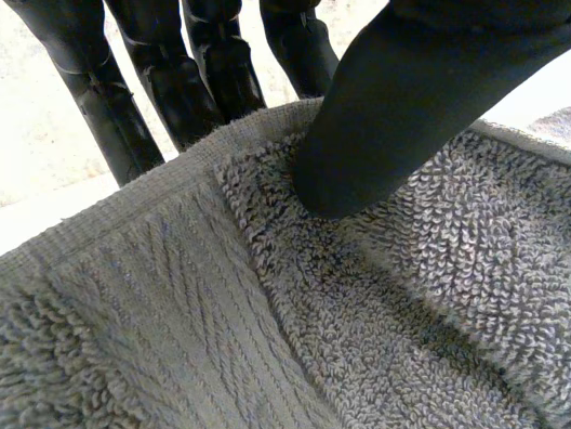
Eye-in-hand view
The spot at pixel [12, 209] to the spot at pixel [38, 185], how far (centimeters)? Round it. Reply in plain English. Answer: The direct distance between the spot at pixel [12, 209] and the spot at pixel [38, 185] works out to 5 cm.
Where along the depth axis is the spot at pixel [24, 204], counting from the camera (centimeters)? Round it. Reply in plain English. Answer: Seen from the camera, the spot at pixel [24, 204] lies at a depth of 58 cm.
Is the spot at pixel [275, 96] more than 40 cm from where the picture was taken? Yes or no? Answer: yes
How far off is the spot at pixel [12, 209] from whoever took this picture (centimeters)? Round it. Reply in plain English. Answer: Relative to the camera, the spot at pixel [12, 209] sits at a depth of 57 cm.
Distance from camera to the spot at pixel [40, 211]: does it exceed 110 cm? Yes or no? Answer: no
